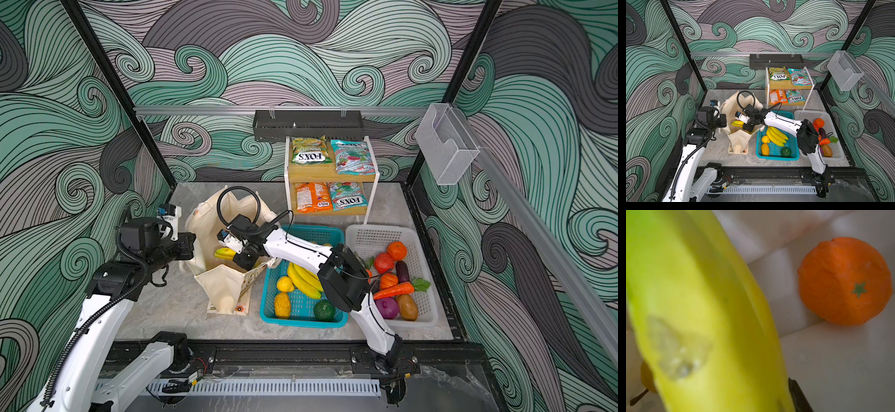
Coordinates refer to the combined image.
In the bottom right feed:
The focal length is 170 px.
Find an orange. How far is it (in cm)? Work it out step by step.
Location: (845, 282)
Edges: (805, 256), (885, 306)
Size in pixels = √((885 − 805)² + (306 − 256)²) = 94 px
Real size ≈ 7.3 cm
Distance = focal length × real size ÷ size in pixels = 170 × 7.3 ÷ 94 = 13.2 cm
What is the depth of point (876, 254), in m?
0.129
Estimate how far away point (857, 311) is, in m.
0.134
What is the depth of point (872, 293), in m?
0.128
